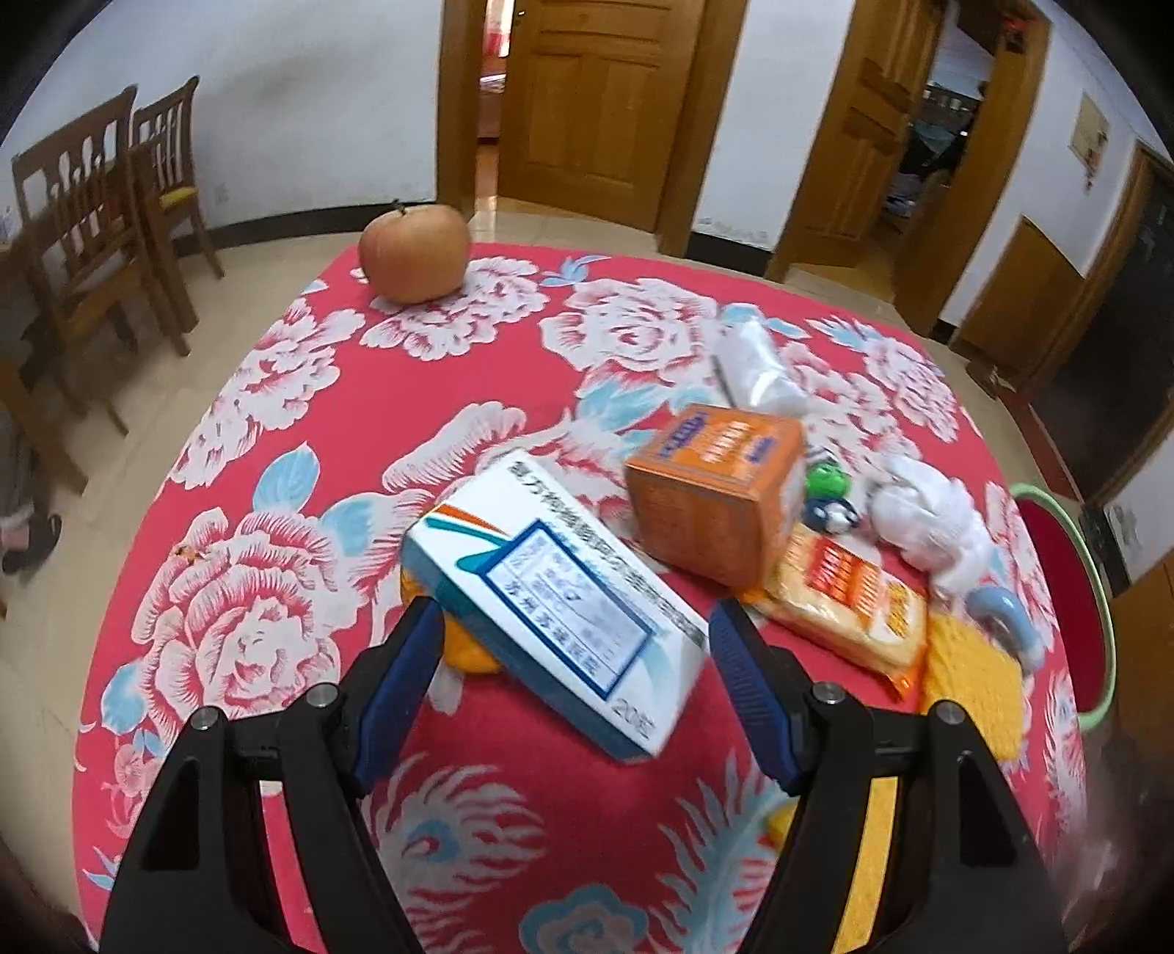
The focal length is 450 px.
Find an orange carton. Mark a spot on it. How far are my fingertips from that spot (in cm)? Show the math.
Where the fingertips would meet: at (580, 603), depth ≈ 13.1 cm
Orange carton: at (715, 488), depth ≈ 12.8 cm
Ahead = object depth − fingertip depth = 12.8 − 13.1 = -0.3 cm
Right of the fingertips ≈ 3.9 cm
Down from the fingertips ≈ -3.4 cm
Distance = √(ahead² + right² + down²) = √((-0.3)² + 3.9² + (-3.4)²) = 5.2 cm
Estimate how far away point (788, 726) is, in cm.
6.7
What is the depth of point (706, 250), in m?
1.564
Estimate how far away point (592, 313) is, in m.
0.271
